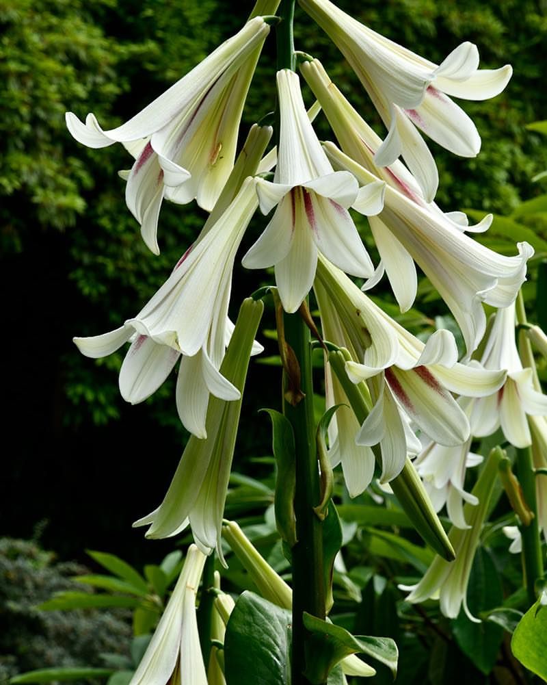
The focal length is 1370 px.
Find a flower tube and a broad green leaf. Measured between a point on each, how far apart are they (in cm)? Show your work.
Flower tube: at (209, 453), depth ≈ 85.9 cm
Broad green leaf: at (284, 476), depth ≈ 82.7 cm
Gap across the image ≈ 4.8 cm
Depth gap = 85.9 - 82.7 = 3.2 cm
Total distance = √(gap across the image² + depth gap²) = √(4.8² + 3.2²) = 5.8 cm
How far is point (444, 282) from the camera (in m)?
0.848
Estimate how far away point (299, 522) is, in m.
0.832
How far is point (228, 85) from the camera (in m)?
0.889
